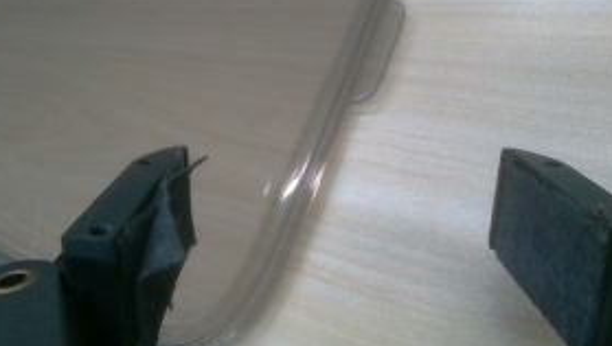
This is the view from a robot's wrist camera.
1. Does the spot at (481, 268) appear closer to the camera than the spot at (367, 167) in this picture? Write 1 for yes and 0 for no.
1
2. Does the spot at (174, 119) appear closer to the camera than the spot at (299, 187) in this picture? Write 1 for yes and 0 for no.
0
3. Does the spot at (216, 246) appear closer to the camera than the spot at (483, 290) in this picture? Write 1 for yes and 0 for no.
0
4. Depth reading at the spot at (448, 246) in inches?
5 inches
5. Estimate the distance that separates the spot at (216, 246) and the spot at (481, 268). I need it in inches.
3 inches
